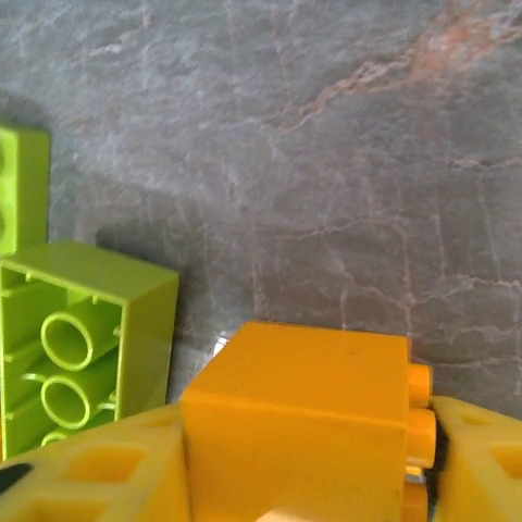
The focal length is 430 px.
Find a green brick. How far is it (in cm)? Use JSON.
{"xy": [79, 359], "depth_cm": 9.3}
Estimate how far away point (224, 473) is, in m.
0.074
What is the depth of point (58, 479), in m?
0.060
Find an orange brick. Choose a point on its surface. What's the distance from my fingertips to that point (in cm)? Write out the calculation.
Where the fingertips would meet: at (319, 417), depth: about 9.3 cm
Orange brick: at (302, 413), depth: about 7.0 cm
Ahead = object depth - fingertip depth = 7.0 - 9.3 = -2.3 cm
Right of the fingertips: about -0.3 cm
Down from the fingertips: about -0.9 cm
Distance = sqrt(ahead^2 + right^2 + down^2) = sqrt((-2.3)^2 + (-0.3)^2 + (-0.9)^2) = 2.5 cm
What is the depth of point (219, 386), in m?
0.076
